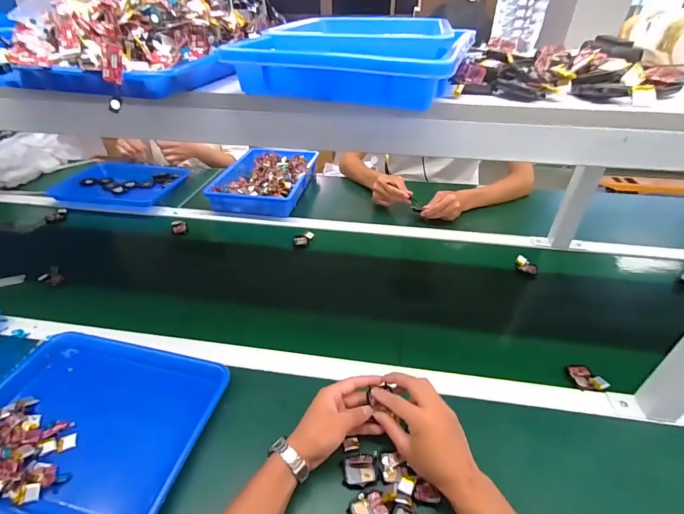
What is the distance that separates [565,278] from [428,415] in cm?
78.4

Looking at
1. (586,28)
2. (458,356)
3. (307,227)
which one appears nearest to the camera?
(307,227)

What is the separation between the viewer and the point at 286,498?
41.1cm

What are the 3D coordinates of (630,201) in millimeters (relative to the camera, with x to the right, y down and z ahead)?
(1628, -312, 2038)

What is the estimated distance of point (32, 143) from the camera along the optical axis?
1094mm

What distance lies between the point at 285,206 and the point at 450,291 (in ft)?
2.171

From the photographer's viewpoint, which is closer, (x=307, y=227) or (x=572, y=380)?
(x=572, y=380)

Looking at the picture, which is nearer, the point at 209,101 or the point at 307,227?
the point at 209,101

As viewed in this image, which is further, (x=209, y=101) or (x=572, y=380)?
(x=572, y=380)

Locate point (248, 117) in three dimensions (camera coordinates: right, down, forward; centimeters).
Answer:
(-10.7, -15.9, 41.2)

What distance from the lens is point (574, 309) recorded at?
3.300 ft

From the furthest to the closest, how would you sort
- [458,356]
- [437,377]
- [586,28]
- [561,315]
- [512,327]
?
[586,28] → [458,356] → [512,327] → [561,315] → [437,377]

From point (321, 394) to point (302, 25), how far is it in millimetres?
487

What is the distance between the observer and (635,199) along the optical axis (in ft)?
6.614

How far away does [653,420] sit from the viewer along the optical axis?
20.21 inches

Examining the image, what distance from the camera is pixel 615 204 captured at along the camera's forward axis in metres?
2.084

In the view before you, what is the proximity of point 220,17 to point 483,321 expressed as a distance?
1117 mm

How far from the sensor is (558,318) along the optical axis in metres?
1.046

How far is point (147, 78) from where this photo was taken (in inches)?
12.89

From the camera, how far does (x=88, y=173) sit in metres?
1.093

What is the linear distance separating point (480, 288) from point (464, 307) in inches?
3.63

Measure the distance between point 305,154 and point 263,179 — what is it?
220 millimetres

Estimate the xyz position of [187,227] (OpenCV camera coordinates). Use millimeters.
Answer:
(-389, -74, 909)
